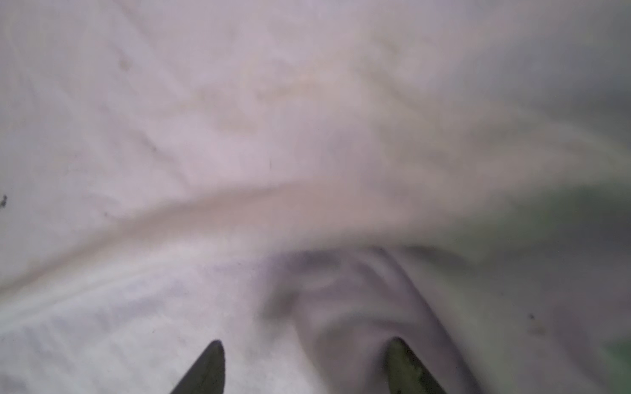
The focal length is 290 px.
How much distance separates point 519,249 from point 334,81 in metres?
0.081

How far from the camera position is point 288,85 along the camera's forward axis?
0.116 m

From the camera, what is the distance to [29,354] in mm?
172

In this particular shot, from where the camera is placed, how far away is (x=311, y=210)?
0.111 metres

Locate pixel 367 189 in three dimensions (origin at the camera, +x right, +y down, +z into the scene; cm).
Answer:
(1.8, -0.3, 10.4)

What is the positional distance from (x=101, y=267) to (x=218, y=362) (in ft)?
0.348

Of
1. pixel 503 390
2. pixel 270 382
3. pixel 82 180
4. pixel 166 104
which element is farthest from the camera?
pixel 82 180

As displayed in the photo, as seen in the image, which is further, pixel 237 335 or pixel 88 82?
pixel 88 82

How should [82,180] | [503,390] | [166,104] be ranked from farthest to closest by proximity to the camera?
[82,180], [166,104], [503,390]

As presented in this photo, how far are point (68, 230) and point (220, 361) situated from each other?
0.139m

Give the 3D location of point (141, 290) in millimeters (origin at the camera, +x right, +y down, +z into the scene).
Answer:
(-86, 43, 140)

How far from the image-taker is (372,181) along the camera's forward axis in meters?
0.103

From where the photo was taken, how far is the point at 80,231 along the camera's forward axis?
0.159m

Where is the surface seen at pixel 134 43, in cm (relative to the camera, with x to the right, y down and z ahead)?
(-9.8, -7.8, 15.1)

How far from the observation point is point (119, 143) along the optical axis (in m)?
0.151

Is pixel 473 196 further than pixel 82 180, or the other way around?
pixel 82 180

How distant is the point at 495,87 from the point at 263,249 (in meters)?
0.098

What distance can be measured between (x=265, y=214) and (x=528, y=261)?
0.294ft

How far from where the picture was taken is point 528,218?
0.087m

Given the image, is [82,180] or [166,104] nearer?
[166,104]

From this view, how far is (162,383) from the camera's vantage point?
5.26 inches

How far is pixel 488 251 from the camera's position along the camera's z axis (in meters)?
0.090

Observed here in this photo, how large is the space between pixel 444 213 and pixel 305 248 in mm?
51
